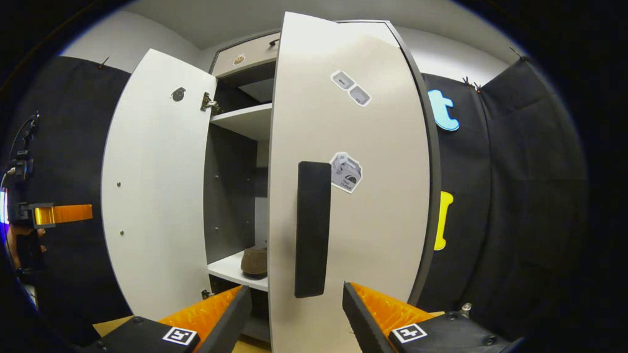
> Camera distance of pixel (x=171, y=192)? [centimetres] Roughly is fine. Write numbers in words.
thirty-five centimetres
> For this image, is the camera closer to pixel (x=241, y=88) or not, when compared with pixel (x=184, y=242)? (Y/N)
N
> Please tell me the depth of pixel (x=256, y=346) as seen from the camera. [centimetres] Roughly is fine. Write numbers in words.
thirty-six centimetres
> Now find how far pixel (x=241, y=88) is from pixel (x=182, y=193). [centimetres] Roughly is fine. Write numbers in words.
forty-six centimetres
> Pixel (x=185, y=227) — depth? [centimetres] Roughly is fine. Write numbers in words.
thirty-seven centimetres
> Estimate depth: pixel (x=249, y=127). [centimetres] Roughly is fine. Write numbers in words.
fifty-six centimetres
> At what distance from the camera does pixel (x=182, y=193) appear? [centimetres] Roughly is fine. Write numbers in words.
thirty-seven centimetres
